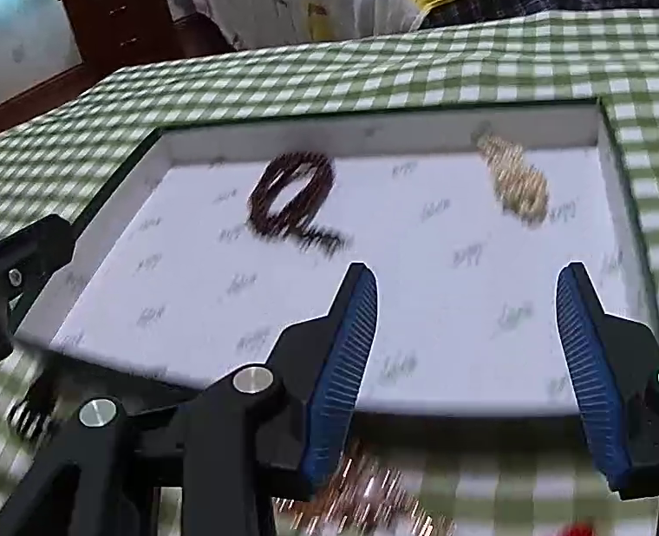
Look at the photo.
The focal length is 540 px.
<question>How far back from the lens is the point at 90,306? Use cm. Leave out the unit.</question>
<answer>32.2</answer>
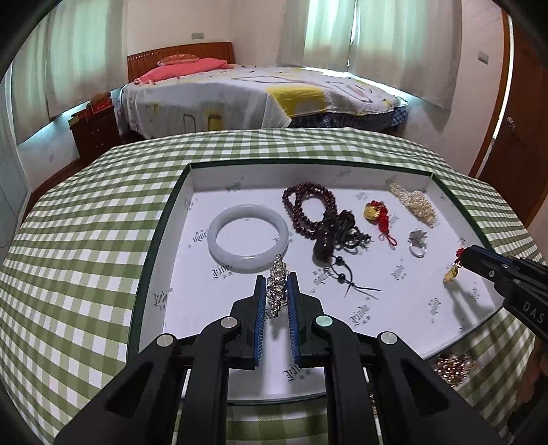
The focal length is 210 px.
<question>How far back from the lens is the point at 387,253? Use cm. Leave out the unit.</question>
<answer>17.7</answer>
